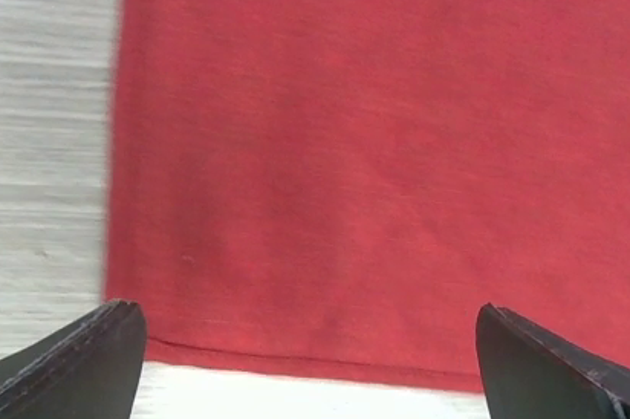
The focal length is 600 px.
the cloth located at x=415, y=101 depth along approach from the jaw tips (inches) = 5.3
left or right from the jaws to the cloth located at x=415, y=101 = right
